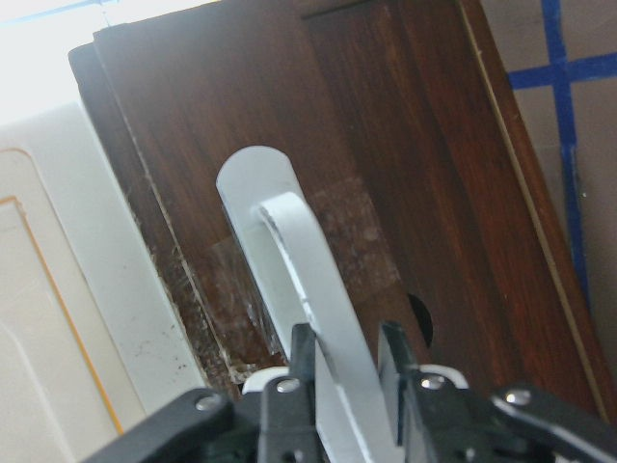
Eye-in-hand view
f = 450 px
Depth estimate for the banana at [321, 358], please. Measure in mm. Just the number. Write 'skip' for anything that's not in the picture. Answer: skip
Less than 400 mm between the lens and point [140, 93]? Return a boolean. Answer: true
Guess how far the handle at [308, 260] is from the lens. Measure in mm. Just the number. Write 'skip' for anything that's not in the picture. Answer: 166
